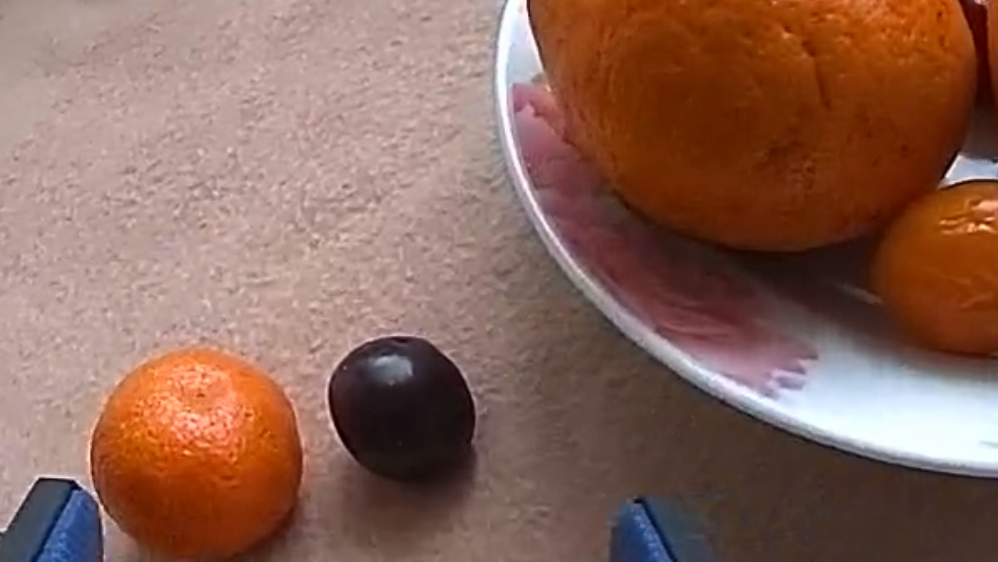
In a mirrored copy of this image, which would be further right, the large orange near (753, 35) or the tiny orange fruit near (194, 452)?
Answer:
The tiny orange fruit.
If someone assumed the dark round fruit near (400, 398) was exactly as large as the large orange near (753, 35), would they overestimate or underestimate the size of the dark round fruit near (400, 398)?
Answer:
Overestimate.
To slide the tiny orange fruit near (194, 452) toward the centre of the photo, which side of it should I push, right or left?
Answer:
Left.
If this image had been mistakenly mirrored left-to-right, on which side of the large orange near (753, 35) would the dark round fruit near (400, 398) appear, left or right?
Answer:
Right.
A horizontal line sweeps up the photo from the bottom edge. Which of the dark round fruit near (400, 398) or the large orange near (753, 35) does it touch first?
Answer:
The dark round fruit.
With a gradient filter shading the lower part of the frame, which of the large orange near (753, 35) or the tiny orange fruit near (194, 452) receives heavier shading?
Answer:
The tiny orange fruit.
